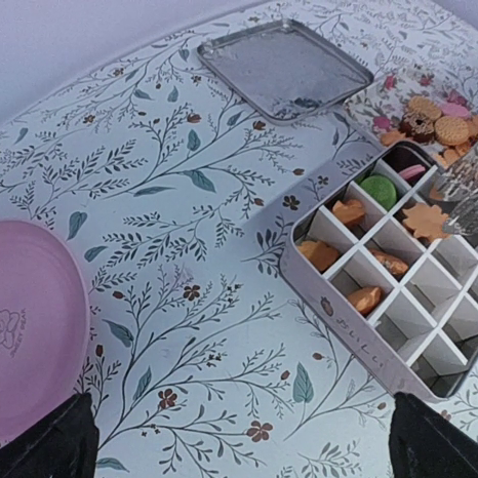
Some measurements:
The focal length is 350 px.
The distance separating the pink plate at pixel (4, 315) from the fingertips is 27 cm.
In the gripper's forward direction, the gap from the tips to the golden cookie at pixel (451, 128) measures 33 cm.
The sideways correction needed to align the end effector with the golden cookie at pixel (451, 128) is 26 cm right.
